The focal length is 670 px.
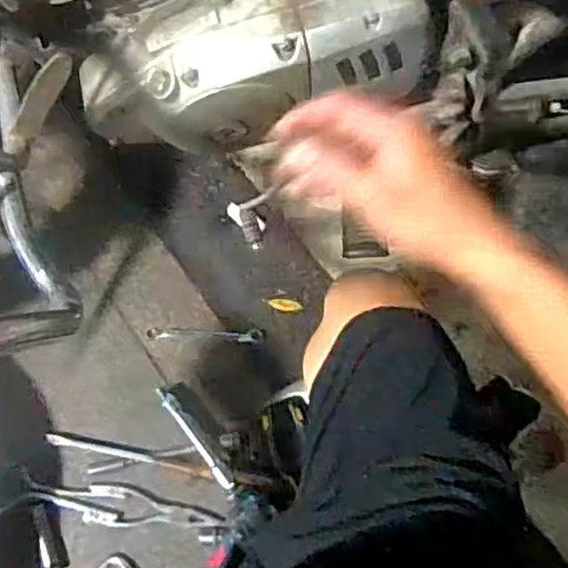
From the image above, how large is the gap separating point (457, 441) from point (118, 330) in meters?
0.484

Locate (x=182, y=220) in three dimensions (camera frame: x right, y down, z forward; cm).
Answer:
(-15.2, -9.4, 98.9)

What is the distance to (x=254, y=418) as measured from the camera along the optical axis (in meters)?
0.930

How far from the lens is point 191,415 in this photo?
898 millimetres

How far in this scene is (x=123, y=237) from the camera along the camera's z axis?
97.4 centimetres

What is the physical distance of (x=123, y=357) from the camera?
0.903 meters

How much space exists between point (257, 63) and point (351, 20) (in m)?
0.081

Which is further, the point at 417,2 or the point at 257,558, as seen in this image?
the point at 257,558

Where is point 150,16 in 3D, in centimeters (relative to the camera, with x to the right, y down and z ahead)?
(-10.8, -21.8, 52.2)

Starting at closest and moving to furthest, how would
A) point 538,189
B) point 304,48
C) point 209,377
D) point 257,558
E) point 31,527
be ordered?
point 304,48
point 257,558
point 31,527
point 209,377
point 538,189

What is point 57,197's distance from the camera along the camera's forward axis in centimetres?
98.7

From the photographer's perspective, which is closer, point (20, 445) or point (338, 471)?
point (338, 471)

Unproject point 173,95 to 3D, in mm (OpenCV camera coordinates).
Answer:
(-91, -156, 537)

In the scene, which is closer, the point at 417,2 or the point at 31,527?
the point at 417,2

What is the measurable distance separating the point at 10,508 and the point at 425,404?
0.526 m

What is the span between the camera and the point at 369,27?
1.724ft

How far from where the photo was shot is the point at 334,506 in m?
0.604

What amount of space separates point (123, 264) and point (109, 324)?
9.5cm

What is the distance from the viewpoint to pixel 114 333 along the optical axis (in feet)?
2.992

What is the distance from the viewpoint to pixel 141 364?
904 millimetres

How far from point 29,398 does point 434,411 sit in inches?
19.94

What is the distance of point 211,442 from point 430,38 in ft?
1.861

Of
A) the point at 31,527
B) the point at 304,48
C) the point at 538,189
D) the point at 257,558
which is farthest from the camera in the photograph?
the point at 538,189
